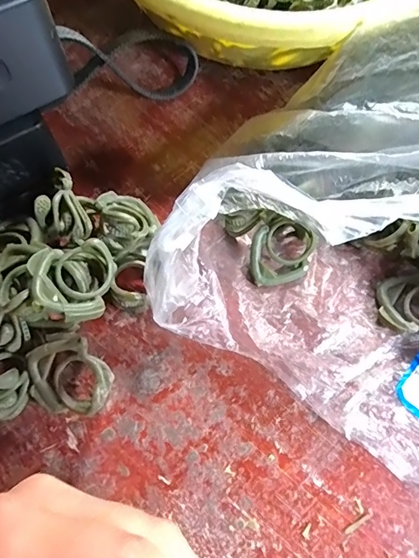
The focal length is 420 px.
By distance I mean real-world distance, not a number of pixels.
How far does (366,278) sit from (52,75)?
17.2 centimetres

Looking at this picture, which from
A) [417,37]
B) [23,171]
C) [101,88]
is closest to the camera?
[417,37]

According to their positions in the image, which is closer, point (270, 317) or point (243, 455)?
point (243, 455)

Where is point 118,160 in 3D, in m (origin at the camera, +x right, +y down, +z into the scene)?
(-0.052, -0.068, 0.239)

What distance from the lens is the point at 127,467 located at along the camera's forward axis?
179 mm

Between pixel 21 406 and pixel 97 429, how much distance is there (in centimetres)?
3.5

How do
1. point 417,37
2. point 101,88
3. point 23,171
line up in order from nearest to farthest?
point 417,37
point 23,171
point 101,88

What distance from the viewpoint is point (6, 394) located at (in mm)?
176

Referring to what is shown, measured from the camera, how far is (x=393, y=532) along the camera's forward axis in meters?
0.171

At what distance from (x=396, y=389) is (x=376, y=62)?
0.145 metres

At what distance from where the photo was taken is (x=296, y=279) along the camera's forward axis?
0.687 feet

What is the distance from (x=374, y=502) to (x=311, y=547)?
3.2 cm

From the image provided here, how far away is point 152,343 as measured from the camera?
200 millimetres

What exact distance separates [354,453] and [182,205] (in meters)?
0.130

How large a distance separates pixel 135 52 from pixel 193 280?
0.580 ft

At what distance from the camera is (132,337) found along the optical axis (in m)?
0.200

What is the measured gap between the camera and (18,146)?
0.190 meters

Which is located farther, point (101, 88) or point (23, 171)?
point (101, 88)

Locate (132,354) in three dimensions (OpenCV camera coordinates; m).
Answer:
(-0.036, 0.036, 0.198)

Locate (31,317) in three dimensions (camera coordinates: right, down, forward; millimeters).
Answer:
(-78, 17, 183)

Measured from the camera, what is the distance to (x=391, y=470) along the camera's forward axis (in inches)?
7.07

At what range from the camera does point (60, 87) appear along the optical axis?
0.183 meters

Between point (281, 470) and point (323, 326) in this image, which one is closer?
point (281, 470)
